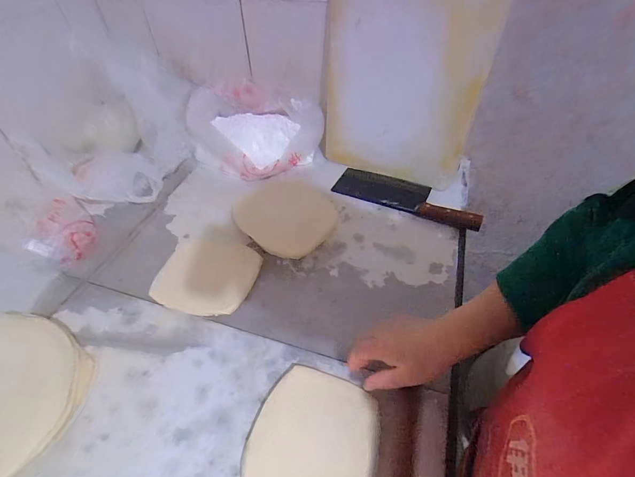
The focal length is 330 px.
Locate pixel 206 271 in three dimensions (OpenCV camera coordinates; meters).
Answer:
(-0.187, 0.056, 0.549)

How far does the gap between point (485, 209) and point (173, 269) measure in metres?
0.734

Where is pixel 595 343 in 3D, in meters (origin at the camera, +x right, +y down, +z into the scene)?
(0.171, 0.064, 0.202)

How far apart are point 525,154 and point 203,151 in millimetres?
723

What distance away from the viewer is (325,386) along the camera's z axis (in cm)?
42.6

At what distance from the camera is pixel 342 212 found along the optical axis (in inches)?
25.52

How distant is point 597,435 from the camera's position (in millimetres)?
177

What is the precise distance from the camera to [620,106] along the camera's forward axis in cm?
59.0

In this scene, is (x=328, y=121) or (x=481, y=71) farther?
(x=328, y=121)

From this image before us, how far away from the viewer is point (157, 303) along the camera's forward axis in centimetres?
52.1

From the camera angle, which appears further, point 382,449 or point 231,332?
point 231,332

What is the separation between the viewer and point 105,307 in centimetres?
52.3

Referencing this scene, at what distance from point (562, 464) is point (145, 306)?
0.530 meters

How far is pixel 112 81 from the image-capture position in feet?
2.582

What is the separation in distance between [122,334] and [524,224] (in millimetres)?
911

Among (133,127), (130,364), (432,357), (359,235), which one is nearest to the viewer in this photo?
(432,357)

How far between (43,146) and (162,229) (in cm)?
29.7

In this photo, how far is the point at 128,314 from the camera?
1.682 feet

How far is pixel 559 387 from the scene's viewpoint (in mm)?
216

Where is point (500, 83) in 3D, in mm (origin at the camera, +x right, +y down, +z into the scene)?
(332, -281, 594)

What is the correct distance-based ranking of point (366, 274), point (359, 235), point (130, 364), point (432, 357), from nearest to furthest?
point (432, 357)
point (130, 364)
point (366, 274)
point (359, 235)

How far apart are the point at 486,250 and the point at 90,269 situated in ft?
3.083
